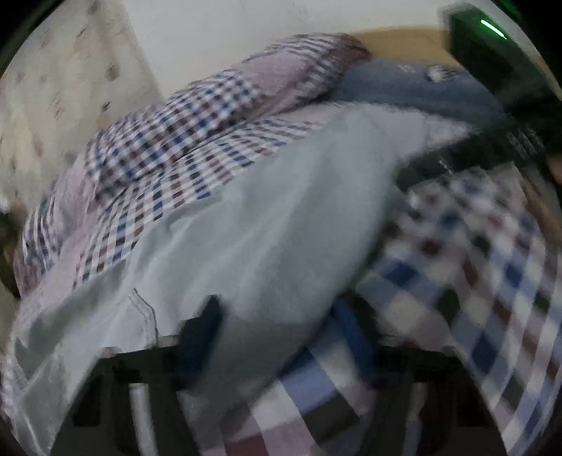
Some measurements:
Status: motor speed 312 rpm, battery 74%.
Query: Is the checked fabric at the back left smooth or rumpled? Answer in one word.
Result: Rumpled
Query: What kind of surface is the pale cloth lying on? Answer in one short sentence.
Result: It is lying on a soft surface covered with checked fabric, which looks like bedding.
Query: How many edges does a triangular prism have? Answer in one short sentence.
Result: A triangular prism has nine edges.
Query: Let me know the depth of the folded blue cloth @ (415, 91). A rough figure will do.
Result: 462 millimeters
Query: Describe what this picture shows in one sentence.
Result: A pale grey-blue piece of clothing or cloth lies spread over checked fabric, with blurry dark gripper parts close to the camera.
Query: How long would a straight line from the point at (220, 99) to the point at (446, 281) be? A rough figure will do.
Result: 738 millimeters
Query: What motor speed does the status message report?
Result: 312 rpm
